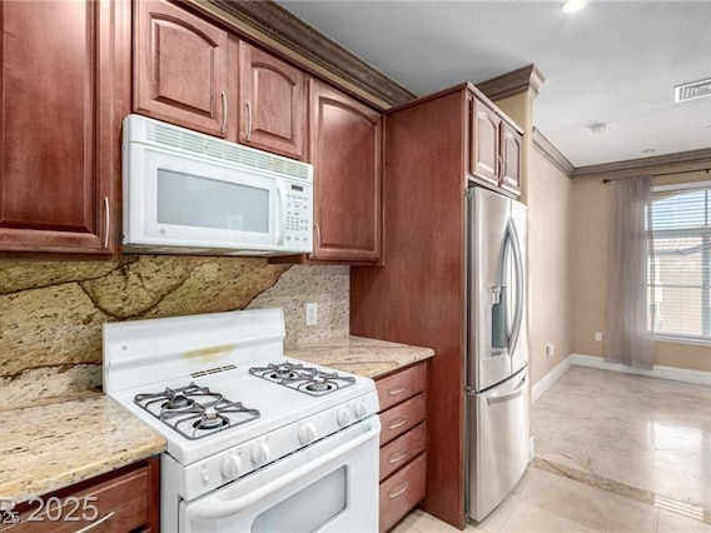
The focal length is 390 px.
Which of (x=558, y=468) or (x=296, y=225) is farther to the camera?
(x=558, y=468)

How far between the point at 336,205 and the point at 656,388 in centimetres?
460

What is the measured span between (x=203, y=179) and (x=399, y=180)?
1.20m

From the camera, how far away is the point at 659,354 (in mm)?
4835

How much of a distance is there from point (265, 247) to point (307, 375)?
585 millimetres

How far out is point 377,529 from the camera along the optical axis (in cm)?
164

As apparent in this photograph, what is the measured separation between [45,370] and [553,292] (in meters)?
4.73

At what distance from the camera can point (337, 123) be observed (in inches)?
79.5

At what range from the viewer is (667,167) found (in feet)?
15.5

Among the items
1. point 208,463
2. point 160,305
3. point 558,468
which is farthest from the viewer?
point 558,468

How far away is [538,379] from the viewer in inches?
161

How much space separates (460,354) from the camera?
2016mm

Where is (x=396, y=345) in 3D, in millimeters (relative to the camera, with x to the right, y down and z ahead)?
(231, 455, 2215)

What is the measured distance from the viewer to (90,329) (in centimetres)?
145

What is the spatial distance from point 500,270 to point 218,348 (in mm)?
1528

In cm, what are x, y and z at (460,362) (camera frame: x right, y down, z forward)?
(54, 50, 202)

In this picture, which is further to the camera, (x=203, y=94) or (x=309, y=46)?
(x=309, y=46)

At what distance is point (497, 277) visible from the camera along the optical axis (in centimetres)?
214

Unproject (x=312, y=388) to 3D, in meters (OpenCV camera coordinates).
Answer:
(-0.17, 0.48, 1.50)

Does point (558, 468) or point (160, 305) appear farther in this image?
point (558, 468)

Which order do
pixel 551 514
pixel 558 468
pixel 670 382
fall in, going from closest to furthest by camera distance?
pixel 551 514
pixel 558 468
pixel 670 382

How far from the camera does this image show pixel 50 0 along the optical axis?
43.5 inches

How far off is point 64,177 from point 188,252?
0.50 meters
